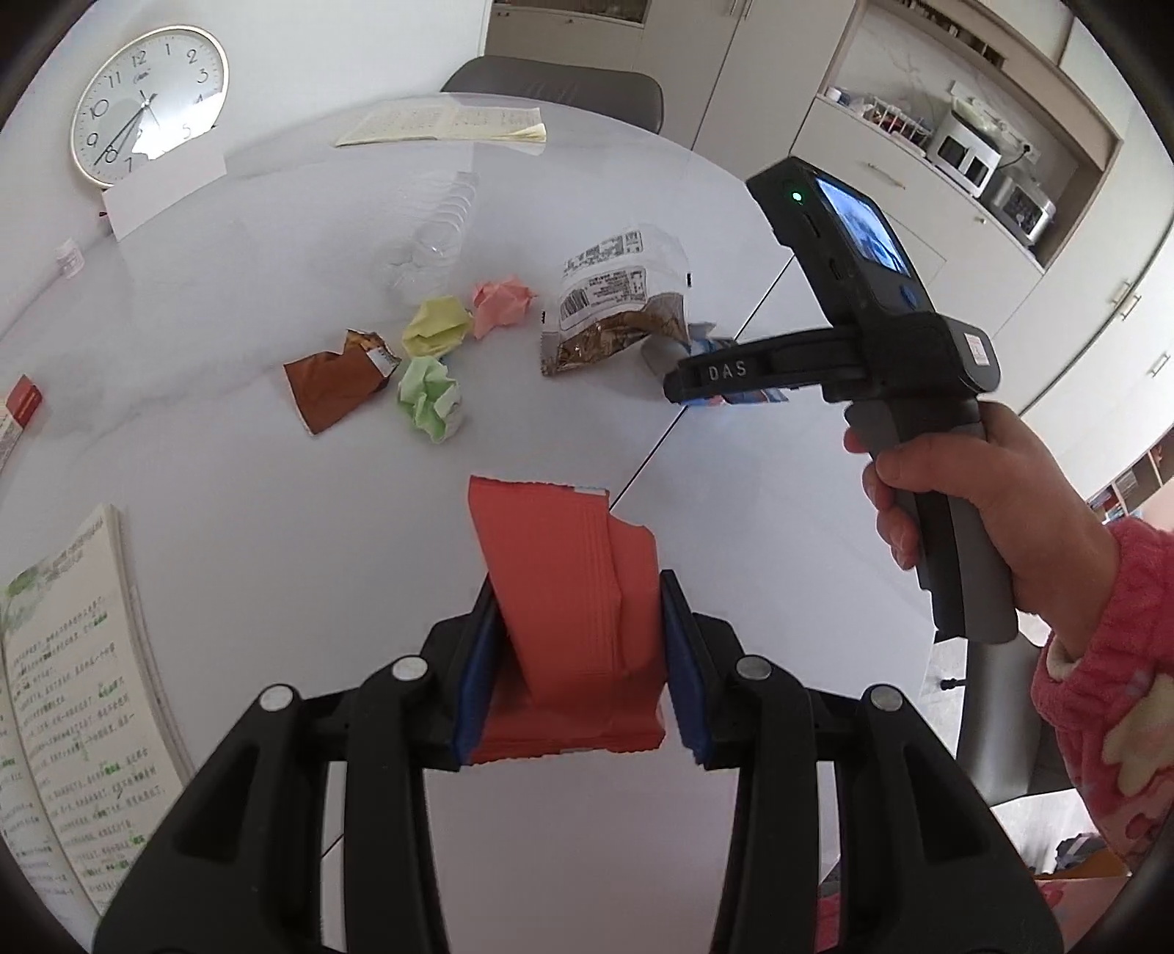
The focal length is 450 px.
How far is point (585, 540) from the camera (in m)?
0.10
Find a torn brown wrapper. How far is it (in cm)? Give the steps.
Pixel: (662, 316)
Opposite edges: (542, 349), (684, 316)
Size in pixels = √((684 − 542)² + (349 − 316)²) = 146 px
Real size ≈ 9.2 cm
Distance from the camera = focal length × real size ÷ size in pixels = 450 × 9.2 ÷ 146 = 28.4 cm
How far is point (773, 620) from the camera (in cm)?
22.1
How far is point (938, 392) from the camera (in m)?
0.12
